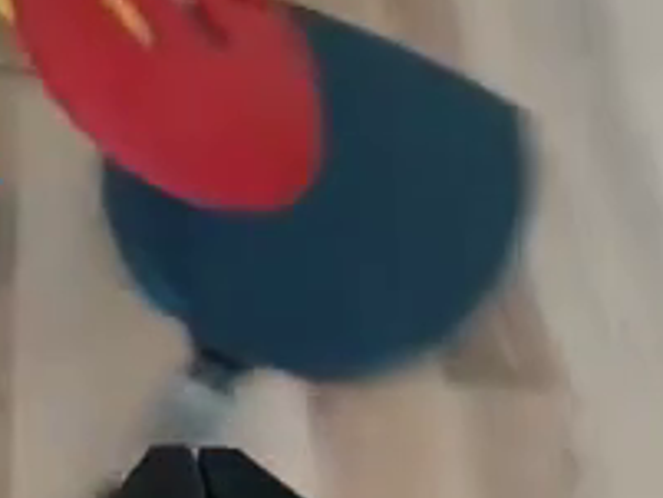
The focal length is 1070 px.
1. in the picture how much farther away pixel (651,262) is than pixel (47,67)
~5.6 inches
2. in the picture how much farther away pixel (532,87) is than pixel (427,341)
~3.1 inches
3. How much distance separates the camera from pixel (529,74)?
~16.1 inches
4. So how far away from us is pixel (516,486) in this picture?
~13.0 inches
